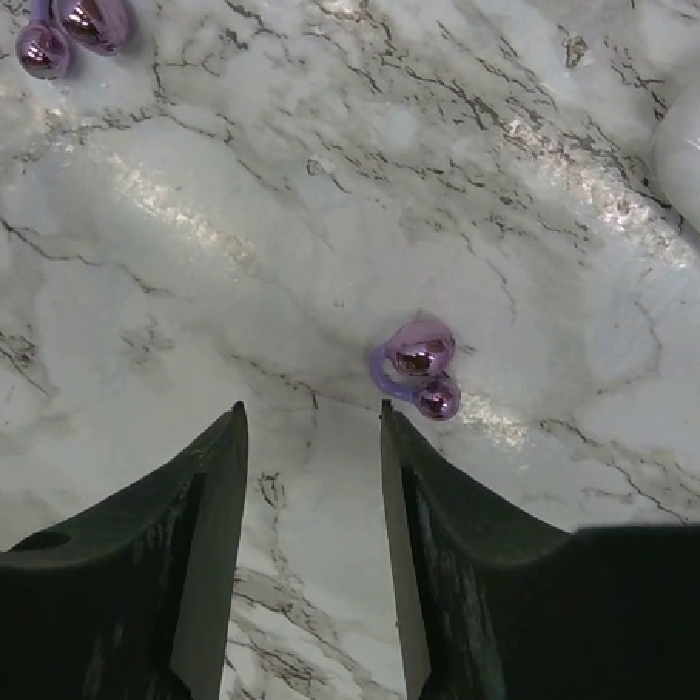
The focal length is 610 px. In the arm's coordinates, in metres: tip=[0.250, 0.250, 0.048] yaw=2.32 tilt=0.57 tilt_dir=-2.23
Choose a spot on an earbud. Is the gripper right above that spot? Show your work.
Earbud: pixel (74, 2)
Going straight down, the gripper lands at: (328, 374)
Offset right in the image ≈ -0.055 m
Offset up in the image ≈ 0.098 m
Image right, in the arm's axes = (cos(yaw), sin(yaw)) = (cos(2.32), sin(2.32)) = (-0.681, 0.732)
Image up, in the arm's axes = (-sin(yaw), cos(yaw)) = (-0.732, -0.681)
Move = offset right · image right + offset up · image up = -0.055 · (-0.681, 0.732) + 0.098 · (-0.732, -0.681) = (-0.034, -0.107) m
Goal = tip + move = (0.250, 0.250) + (-0.034, -0.107) = (0.216, 0.143) m
Length of the move = √((-0.034)² + (-0.107)²) = 0.112 m
Lined up (within 0.02 m)? 0.112 ≥ 0.02, so no
